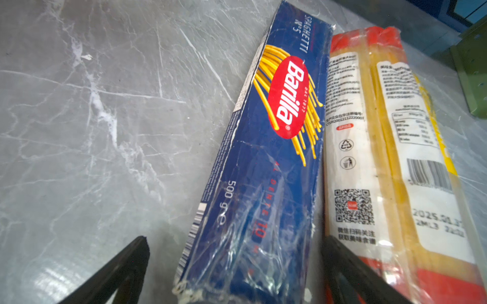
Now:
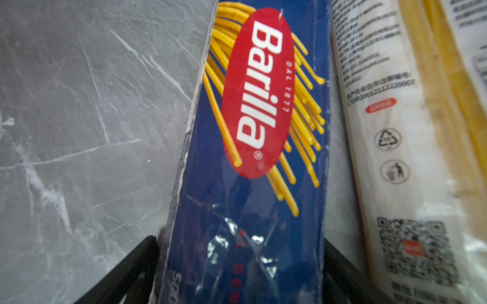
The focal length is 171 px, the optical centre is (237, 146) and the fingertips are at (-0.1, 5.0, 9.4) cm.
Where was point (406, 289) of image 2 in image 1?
[345, 230]
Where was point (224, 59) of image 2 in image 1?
[270, 75]
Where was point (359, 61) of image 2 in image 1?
[336, 102]
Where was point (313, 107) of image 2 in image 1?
[316, 116]
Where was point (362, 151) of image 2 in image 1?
[331, 151]
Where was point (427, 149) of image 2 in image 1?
[365, 152]
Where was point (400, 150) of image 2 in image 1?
[352, 151]
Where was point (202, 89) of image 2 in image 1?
[252, 86]
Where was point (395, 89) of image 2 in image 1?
[353, 119]
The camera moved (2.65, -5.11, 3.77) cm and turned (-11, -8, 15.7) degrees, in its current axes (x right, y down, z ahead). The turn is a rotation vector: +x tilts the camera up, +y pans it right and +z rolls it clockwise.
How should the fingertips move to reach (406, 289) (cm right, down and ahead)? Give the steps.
In image 1: (345, 230)
Lens distortion: small
With the camera's turn undone = (345, 230) rotated by (11, 8, -15.7) degrees = (390, 163)
Parallax in y = 163 - 289 = -126 px
Pixels from centre = 163 - 146 = 17 px
Depth = (focal length * move down - pixels from centre * move ahead) / parallax = (171 * (-5.11) - 17 * 3.77) / (-126) = (-873.81 - 64.09) / (-126) = -937.9 / (-126) = 7.4 cm
Right of the camera ≈ 7.4 cm
Down from the camera ≈ 5.8 cm
From the fingertips = (right, down, depth) - fingertips = (7.4, 5.8, 7.4) - (-0.1, 5.0, 9.4) = (7.5, 0.8, -2.0) cm
Would the fingertips close on that exact spot? no
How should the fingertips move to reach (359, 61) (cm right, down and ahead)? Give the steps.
In image 1: (336, 102)
Lens distortion: small
With the camera's turn undone = (336, 102) rotated by (11, 8, -15.7) degrees = (358, 24)
Parallax in y = 24 - 61 = -37 px
Pixels from centre = 24 - 146 = -122 px
Depth = (focal length * move down - pixels from centre * move ahead) / parallax = (171 * (-5.11) - (-122) * 3.77) / (-37) = (-873.81 - (-459.94)) / (-37) = -413.87 / (-37) = 11.2 cm
Right of the camera ≈ 8.0 cm
Down from the camera ≈ -5.2 cm
From the fingertips = (right, down, depth) - fingertips = (8.0, -5.2, 11.2) - (-0.1, 5.0, 9.4) = (8.1, -10.2, 1.8) cm
Would the fingertips close on that exact spot? no
